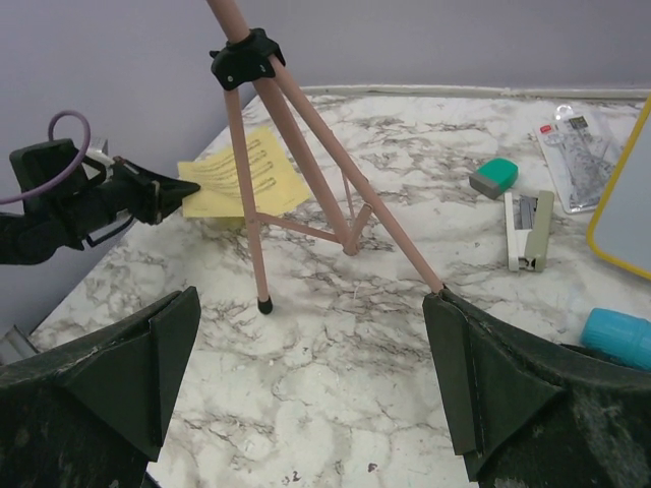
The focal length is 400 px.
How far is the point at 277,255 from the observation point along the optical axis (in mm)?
600

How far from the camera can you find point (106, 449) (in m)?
0.09

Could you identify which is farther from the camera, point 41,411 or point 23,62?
point 23,62

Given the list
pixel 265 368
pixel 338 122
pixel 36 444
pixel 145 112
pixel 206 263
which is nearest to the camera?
pixel 36 444

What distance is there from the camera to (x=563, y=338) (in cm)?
38.5

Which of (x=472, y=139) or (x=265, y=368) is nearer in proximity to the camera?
(x=265, y=368)

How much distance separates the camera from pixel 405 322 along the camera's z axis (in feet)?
1.50

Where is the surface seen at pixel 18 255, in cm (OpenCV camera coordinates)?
(-36.4, 1.0, 46.3)

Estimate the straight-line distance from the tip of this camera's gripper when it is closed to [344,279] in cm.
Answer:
38.0

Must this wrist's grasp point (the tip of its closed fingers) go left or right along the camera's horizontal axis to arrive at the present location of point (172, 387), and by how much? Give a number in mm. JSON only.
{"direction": "left", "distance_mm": 44}

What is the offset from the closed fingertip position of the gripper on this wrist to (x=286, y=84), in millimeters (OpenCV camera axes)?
(-28, -151, 173)

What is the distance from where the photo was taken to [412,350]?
434 millimetres

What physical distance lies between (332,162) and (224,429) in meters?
0.45

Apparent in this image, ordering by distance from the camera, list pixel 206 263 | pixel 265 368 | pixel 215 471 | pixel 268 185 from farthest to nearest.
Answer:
pixel 268 185, pixel 206 263, pixel 265 368, pixel 215 471

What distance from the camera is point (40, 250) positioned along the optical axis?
1.574ft

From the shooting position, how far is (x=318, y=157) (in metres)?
0.72

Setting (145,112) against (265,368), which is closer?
(265,368)

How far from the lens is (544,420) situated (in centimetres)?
7.0

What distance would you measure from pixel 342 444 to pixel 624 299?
31.3 centimetres

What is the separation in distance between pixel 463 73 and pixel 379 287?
16.94 inches

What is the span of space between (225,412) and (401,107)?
572mm

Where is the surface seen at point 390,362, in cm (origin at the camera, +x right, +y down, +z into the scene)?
(6.7, 12.6, 43.4)

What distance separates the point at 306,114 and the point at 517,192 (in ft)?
1.04

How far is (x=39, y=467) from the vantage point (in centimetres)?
6.8

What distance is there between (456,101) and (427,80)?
0.09 metres

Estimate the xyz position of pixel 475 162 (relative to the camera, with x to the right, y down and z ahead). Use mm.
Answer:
(211, -122, 571)

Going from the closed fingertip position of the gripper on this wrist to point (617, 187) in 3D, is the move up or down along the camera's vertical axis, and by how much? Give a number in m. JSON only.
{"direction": "up", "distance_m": 0.076}
